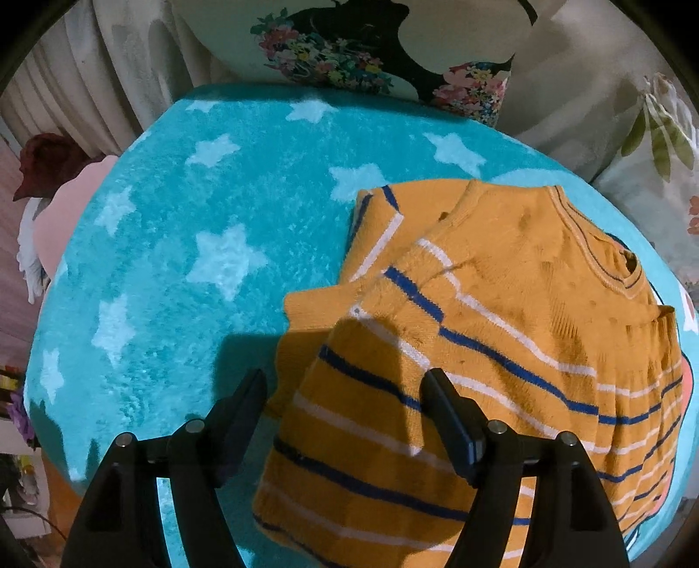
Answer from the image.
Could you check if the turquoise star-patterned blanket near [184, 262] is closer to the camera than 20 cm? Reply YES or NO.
YES
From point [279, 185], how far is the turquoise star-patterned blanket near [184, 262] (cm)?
Around 8.9 cm, point to point.
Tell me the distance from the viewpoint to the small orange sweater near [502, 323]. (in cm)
Close to 11.7 cm.
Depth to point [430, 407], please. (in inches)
3.7 in, roughly.
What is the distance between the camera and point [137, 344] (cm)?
About 14.3 cm from the camera.
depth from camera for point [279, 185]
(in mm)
Close to 183 mm.
